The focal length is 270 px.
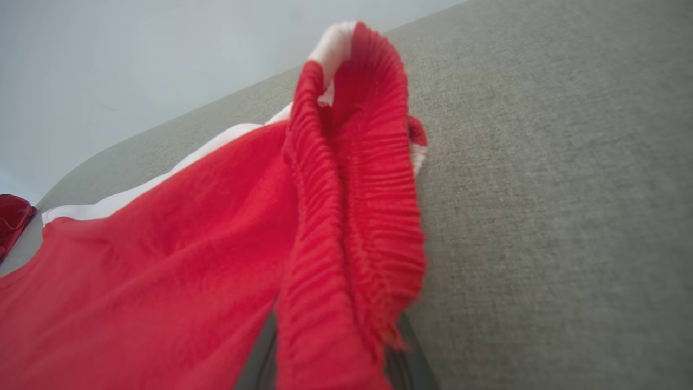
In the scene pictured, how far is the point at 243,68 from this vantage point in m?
0.414

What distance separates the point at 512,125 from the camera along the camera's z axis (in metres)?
0.101

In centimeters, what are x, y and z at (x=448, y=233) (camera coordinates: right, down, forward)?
(3.3, 0.6, 8.5)

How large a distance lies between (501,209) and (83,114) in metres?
0.720

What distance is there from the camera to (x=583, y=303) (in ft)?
0.209

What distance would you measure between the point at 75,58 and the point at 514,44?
626 mm

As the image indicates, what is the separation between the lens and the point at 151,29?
37.5 cm

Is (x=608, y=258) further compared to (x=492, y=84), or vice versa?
(x=492, y=84)

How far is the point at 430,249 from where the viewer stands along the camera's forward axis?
0.277 ft

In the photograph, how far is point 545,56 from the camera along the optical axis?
118 mm

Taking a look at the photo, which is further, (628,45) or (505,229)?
(628,45)

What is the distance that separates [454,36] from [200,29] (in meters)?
0.384

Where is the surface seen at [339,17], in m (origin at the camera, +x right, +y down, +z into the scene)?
(-0.009, -0.269, 0.353)

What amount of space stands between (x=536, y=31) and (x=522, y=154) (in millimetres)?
94

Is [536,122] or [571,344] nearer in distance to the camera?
[571,344]

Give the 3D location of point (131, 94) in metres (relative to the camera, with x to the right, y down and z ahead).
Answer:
(-0.381, -0.215, 0.455)

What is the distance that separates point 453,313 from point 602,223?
0.049 metres

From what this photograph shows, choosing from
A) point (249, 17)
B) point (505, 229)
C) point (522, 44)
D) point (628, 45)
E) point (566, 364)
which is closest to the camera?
point (566, 364)

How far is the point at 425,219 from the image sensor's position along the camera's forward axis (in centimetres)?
9.0

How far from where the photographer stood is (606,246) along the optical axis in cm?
6.8

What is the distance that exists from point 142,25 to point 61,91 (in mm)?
246

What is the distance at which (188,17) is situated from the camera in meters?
0.362

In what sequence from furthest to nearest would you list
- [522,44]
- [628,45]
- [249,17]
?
[249,17] > [522,44] > [628,45]
